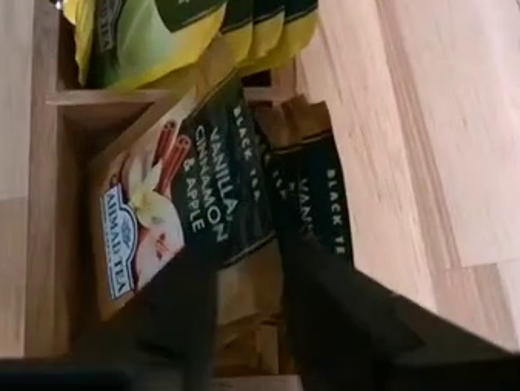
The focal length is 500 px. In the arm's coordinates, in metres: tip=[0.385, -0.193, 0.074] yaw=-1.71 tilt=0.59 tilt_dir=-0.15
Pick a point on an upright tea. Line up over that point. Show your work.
Upright tea: at (185, 188)
Spot straight below the gripper: (256, 252)
Gap right in the image ≈ -0.017 m
Gap up in the image ≈ 0.017 m
Image right, in the arm's axes = (cos(yaw), sin(yaw)) = (cos(-1.71), sin(-1.71)) = (-0.139, -0.990)
Image up, in the arm's axes = (-sin(yaw), cos(yaw)) = (0.990, -0.139)
Move = gap right × image right + gap up × image up = -0.017 × (-0.139, -0.990) + 0.017 × (0.990, -0.139) = (0.019, 0.014) m
Target = tip + move = (0.385, -0.193) + (0.019, 0.014) = (0.404, -0.179) m
Length of the move = √(0.019² + 0.014²) = 0.024 m
Lined up to begin with (within 0.02 m)? 0.024 ≥ 0.02, so no
